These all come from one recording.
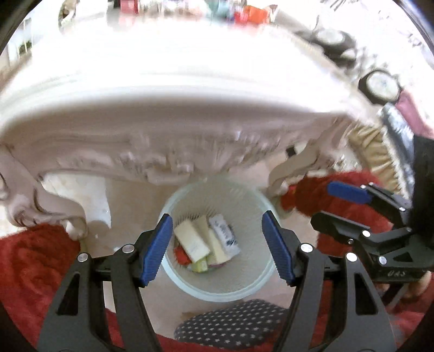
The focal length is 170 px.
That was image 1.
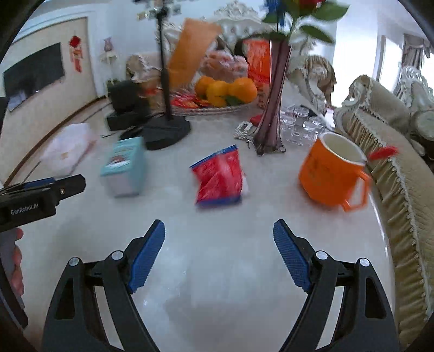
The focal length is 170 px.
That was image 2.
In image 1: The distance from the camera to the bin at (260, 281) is 26.4 centimetres.
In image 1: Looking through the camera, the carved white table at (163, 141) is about 17.3 centimetres away.
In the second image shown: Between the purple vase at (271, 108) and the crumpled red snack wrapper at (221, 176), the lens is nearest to the crumpled red snack wrapper.
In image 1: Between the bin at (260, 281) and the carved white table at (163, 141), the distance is 29.6 centimetres.
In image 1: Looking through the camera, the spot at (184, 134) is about 17.1 centimetres away.
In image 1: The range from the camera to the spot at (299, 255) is 6.6 centimetres.
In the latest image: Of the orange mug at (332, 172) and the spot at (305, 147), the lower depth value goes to the orange mug at (332, 172).
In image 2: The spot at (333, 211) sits 19.6 centimetres from the camera.
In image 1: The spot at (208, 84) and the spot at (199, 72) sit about 1.1 centimetres from each other.
